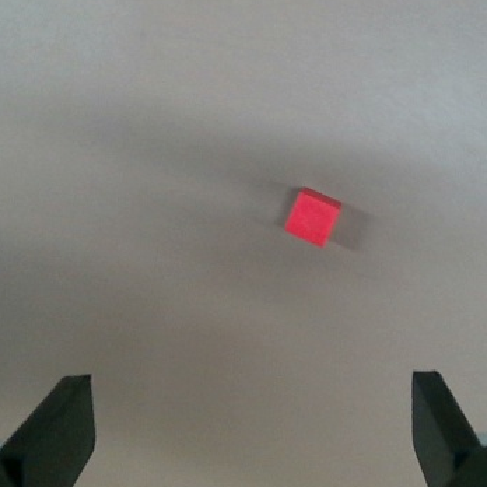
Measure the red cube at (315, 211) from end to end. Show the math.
Actual span: about 3.9 cm
Opposite edges: (304, 238), (323, 194)
Span in pixels = sqrt((323 - 304)^2 + (238 - 194)^2) = 48 px
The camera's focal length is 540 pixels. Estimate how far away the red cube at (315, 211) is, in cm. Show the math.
Distance from the camera = focal length * actual span / span in pixels = 540 * 3.9 / 48 = 43.9 cm
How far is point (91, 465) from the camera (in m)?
0.53
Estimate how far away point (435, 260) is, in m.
0.45
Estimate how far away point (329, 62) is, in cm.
44.7
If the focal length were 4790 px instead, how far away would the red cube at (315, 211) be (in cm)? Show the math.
Distance from the camera = focal length * actual span / span in pixels = 4790 * 3.9 / 48 = 389.2 cm
